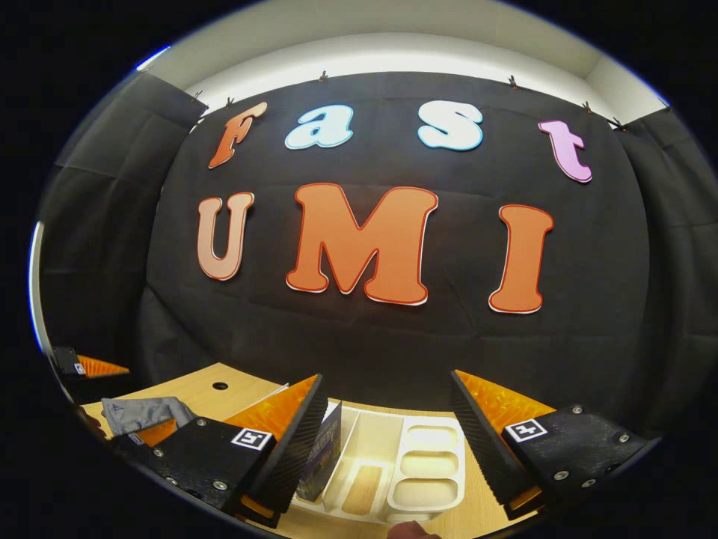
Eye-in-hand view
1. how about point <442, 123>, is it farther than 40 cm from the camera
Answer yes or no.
yes
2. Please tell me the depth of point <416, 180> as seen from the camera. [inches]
Roughly 20.3 in.
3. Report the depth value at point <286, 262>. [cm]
60.7 cm or so.
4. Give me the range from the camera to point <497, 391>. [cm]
Maybe 9.7 cm.
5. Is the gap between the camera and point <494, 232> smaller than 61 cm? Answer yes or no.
yes
